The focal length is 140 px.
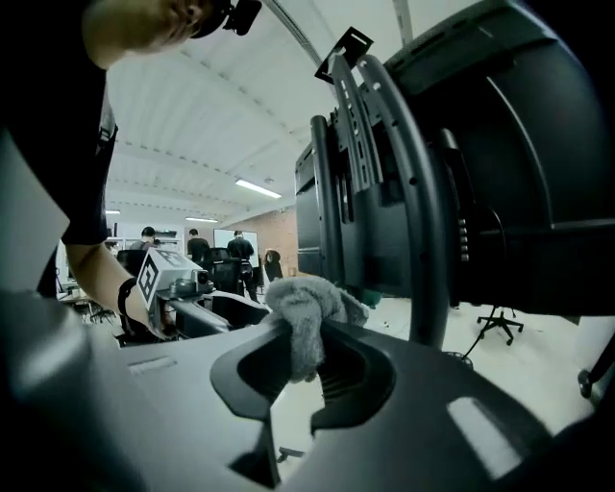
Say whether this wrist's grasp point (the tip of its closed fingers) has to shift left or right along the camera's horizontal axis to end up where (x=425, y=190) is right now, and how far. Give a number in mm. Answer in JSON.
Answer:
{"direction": "right", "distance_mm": 147}

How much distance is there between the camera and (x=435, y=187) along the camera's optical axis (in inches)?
5.31

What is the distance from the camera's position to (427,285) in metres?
0.15

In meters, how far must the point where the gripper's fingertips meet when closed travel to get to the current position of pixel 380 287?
0.27

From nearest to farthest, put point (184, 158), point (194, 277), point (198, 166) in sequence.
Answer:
1. point (194, 277)
2. point (184, 158)
3. point (198, 166)

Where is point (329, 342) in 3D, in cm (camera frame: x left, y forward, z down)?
(-1.4, 8.2, 6.3)

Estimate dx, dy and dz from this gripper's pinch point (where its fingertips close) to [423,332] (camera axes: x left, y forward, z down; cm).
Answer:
(-16.1, 3.9, 6.5)

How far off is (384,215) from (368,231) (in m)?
0.06

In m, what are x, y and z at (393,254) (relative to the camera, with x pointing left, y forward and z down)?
(-0.178, 0.277, 0.021)

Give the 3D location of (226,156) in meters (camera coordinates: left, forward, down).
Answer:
(1.562, 2.318, -1.691)

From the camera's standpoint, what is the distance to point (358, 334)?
0.07 meters

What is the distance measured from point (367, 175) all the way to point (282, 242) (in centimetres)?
419.1

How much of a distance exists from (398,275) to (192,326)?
33.9cm

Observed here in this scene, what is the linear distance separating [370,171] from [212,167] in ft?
11.68

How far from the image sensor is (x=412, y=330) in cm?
15.8

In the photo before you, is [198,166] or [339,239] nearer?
[339,239]

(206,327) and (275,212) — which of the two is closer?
(206,327)

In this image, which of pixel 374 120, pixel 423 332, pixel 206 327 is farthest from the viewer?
pixel 374 120

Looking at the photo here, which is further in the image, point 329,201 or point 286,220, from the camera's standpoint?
point 286,220

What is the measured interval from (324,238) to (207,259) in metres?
1.55

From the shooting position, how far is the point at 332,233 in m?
0.32

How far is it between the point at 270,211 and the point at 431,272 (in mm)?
4873

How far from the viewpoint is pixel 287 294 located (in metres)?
0.10

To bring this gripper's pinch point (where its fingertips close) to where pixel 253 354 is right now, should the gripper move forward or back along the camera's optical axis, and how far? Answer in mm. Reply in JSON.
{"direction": "back", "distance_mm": 48}

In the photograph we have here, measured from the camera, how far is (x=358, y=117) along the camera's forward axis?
0.825 ft

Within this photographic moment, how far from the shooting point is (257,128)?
1.76 m

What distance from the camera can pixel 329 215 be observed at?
1.067 feet
